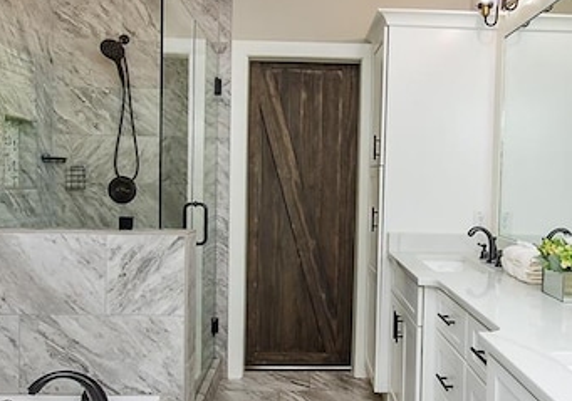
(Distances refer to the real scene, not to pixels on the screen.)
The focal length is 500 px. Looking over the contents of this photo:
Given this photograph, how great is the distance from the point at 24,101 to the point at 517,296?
2.37m

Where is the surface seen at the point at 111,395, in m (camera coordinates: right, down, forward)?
(-0.66, 0.74, 2.00)

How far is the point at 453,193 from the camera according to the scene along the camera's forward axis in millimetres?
2803

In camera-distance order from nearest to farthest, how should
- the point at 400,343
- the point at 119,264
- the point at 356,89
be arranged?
the point at 119,264
the point at 400,343
the point at 356,89

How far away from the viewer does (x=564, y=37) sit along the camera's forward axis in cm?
206

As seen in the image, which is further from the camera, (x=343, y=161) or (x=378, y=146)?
(x=343, y=161)

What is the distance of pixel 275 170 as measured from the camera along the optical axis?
350 cm

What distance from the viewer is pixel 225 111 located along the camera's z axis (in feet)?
10.9

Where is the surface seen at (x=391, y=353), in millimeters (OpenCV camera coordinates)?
(600, 851, 2788)

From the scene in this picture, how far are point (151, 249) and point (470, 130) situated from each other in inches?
72.6

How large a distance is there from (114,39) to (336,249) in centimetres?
195

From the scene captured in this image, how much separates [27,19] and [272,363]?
2.55 metres

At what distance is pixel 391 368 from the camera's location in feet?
9.14

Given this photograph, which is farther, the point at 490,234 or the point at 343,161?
the point at 343,161

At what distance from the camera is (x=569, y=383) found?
1045mm

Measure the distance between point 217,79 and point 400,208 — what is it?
4.75 feet

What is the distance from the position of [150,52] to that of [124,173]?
21.5 inches

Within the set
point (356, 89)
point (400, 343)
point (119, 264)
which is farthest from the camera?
point (356, 89)

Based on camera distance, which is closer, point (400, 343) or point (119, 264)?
point (119, 264)

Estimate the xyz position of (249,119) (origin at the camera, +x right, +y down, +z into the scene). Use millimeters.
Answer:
(-238, -552, 3449)

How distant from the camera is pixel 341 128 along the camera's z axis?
11.4 ft

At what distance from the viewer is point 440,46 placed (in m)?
2.74

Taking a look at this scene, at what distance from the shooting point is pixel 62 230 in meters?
2.04
